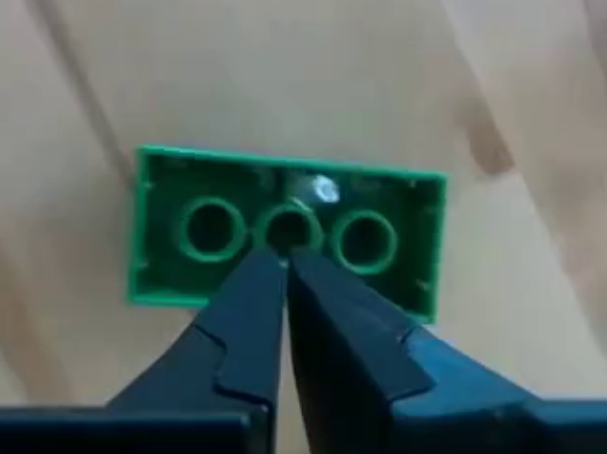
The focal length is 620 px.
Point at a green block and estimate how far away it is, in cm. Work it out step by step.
Position in the image: (291, 233)
Endpoints: (134, 223), (440, 248)
Size in the image = √((440 − 134)² + (248 − 223)²) = 307 px
Actual size ≈ 6.1 cm
Distance = focal length × actual size / size in the image = 620 × 6.1 / 307 = 12.3 cm
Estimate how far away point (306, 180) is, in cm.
12.4
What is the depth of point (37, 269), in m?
0.142
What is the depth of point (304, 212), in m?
0.122
